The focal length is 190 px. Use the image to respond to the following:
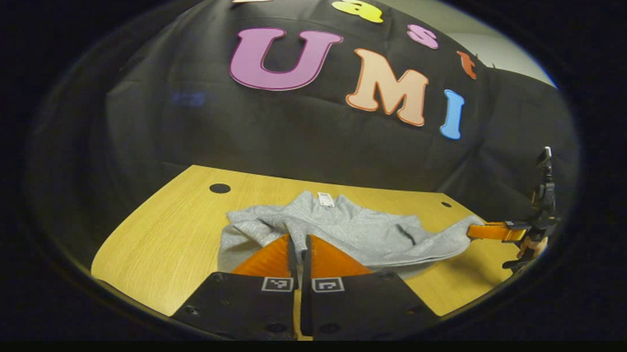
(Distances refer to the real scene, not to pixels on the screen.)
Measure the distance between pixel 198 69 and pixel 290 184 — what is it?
533 millimetres

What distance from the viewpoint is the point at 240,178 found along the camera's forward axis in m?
0.563

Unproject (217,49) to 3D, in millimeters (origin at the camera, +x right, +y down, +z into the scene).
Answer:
(-294, -447, 386)

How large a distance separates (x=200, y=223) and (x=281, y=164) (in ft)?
1.211

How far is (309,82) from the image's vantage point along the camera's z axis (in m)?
0.508

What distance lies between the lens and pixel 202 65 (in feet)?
1.300

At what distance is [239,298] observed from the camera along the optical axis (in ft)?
0.173

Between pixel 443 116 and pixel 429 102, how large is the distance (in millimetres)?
105

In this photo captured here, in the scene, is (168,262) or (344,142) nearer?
(168,262)

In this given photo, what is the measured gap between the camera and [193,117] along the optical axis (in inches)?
18.63

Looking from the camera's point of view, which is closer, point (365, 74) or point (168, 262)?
point (168, 262)

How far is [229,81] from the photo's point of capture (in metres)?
0.468

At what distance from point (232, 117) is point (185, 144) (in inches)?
7.51

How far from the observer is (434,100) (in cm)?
57.3

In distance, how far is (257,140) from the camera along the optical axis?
23.31 inches

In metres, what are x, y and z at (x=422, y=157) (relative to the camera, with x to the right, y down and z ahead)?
(0.444, -0.084, 0.659)

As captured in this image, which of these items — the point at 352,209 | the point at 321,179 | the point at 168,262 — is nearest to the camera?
the point at 168,262

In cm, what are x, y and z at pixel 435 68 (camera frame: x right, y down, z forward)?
(52.4, -50.7, 52.3)

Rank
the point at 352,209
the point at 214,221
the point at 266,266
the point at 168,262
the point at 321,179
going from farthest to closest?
the point at 321,179
the point at 352,209
the point at 214,221
the point at 168,262
the point at 266,266

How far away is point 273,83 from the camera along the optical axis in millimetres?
492

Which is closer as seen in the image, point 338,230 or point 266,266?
point 266,266

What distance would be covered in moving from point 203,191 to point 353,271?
47.8 cm

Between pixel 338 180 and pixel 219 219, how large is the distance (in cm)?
43.7
